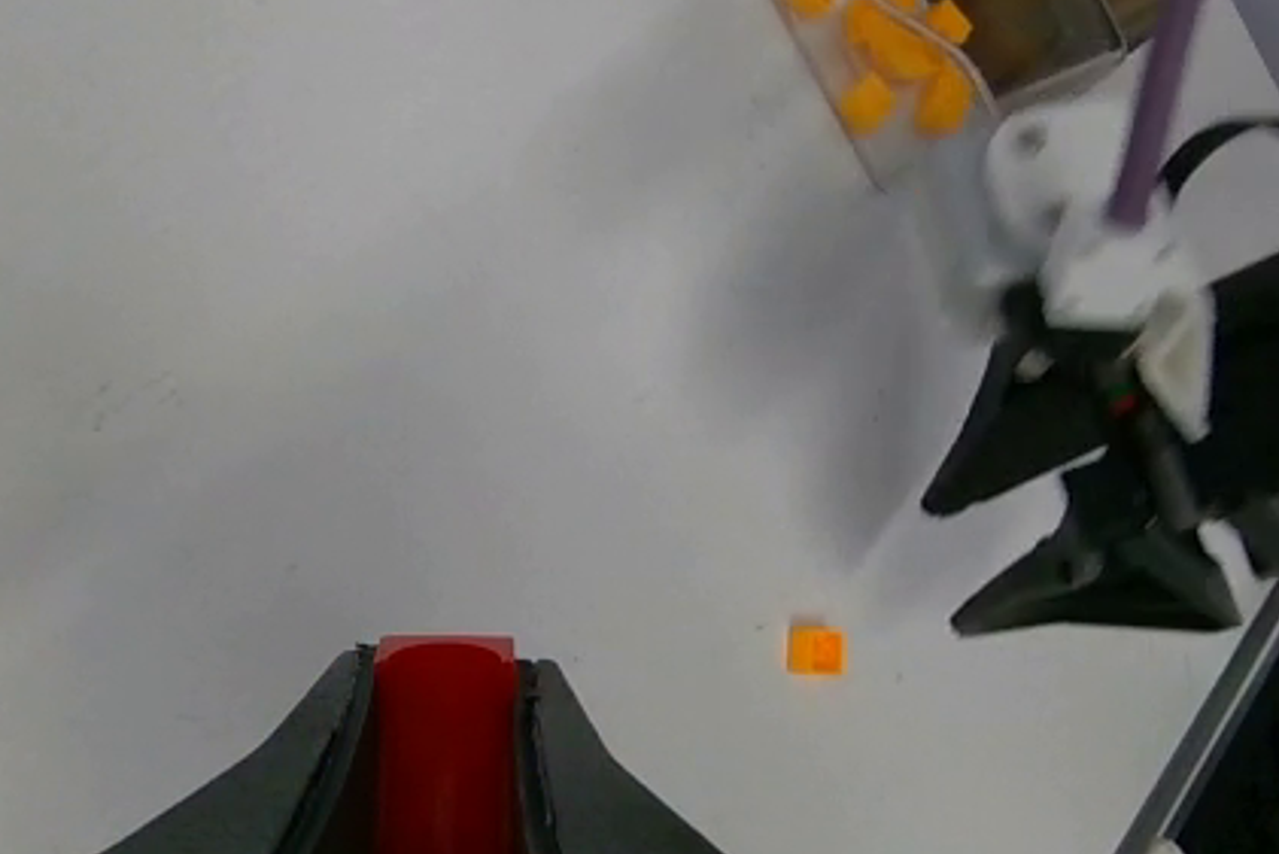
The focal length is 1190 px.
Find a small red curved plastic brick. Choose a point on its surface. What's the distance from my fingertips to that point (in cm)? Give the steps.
Where the fingertips would meet: at (449, 678), depth ≈ 14.9 cm
Small red curved plastic brick: at (445, 694), depth ≈ 12.7 cm
Ahead = object depth − fingertip depth = 12.7 − 14.9 = -2.2 cm
Right of the fingertips ≈ 0.0 cm
Down from the fingertips ≈ -0.1 cm
Distance = √(ahead² + right² + down²) = √((-2.2)² + 0.0² + (-0.1)²) = 2.2 cm
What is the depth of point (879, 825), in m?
0.431
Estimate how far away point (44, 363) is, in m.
0.311
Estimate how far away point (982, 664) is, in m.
0.463
